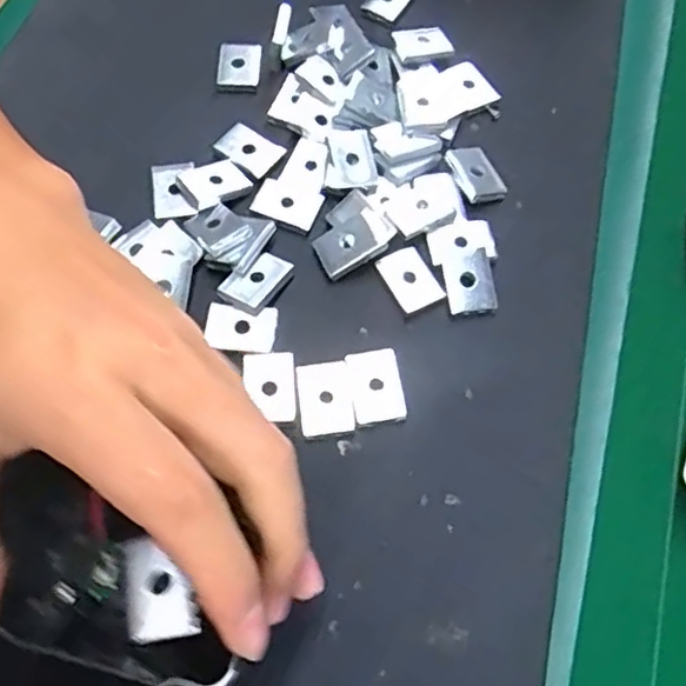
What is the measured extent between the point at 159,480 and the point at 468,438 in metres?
0.135

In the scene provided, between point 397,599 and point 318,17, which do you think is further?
point 318,17

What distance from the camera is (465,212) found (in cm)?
30.9

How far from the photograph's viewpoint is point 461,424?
0.902 feet

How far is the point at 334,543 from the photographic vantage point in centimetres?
25.5

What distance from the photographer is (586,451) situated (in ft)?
0.903

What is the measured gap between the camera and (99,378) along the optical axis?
18.4cm

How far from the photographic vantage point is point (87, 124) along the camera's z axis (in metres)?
0.329

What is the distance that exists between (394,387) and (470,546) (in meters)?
0.063

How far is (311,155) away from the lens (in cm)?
32.1

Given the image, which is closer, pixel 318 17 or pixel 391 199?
pixel 391 199

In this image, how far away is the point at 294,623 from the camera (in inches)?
9.63

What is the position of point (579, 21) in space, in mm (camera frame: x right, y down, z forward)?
(144, -195, 419)

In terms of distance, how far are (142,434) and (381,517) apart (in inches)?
4.33

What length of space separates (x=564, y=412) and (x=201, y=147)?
19.8 cm

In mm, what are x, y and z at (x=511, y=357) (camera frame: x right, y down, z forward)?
(69, 6, 289)

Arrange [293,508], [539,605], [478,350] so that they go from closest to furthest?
1. [293,508]
2. [539,605]
3. [478,350]

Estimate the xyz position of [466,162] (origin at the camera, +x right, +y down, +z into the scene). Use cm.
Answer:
(5.7, -8.3, 32.0)

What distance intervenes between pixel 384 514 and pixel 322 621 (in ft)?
0.137

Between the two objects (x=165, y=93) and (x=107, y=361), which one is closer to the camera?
(x=107, y=361)

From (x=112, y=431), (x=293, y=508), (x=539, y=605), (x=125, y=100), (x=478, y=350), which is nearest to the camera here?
(x=112, y=431)

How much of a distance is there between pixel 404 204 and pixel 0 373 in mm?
183

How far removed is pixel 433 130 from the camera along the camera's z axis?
1.064 ft
